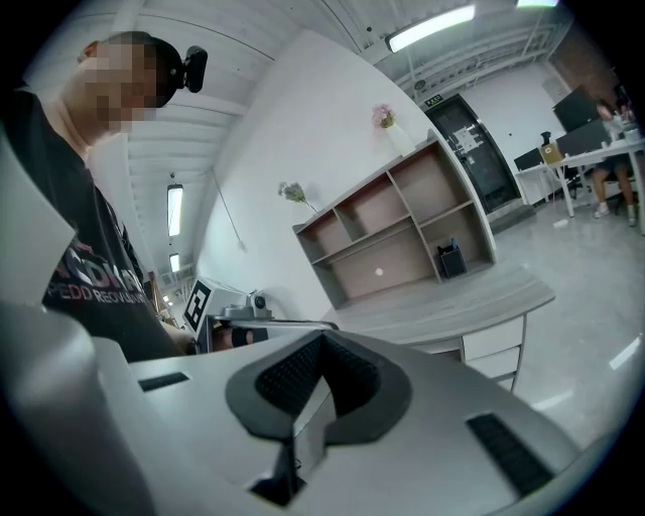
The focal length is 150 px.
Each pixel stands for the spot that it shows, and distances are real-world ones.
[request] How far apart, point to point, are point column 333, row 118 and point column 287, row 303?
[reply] Close to 144.1 centimeters.
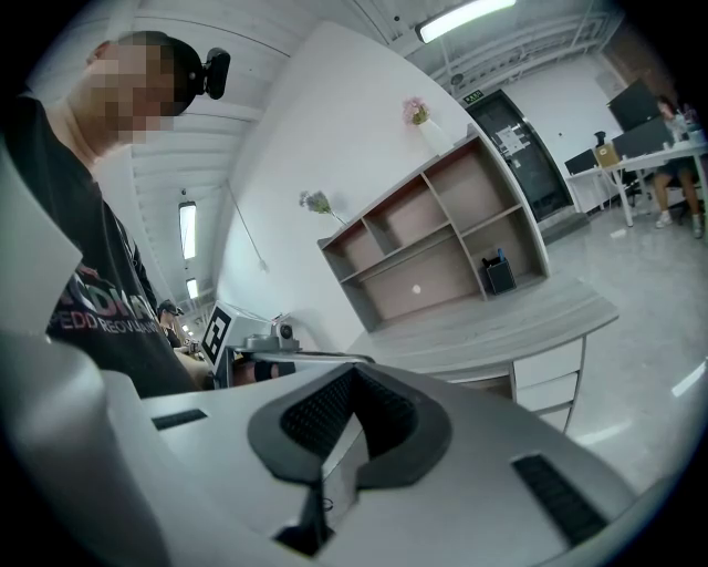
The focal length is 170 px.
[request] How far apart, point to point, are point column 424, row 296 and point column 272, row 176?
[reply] Close to 131.7 centimeters.
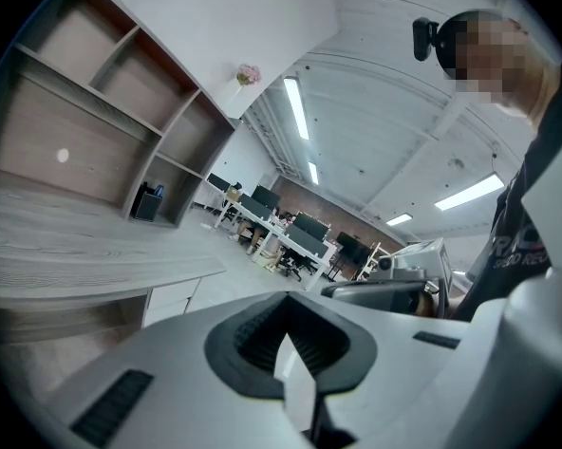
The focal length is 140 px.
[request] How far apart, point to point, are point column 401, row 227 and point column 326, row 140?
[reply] Close to 320.0 centimeters.
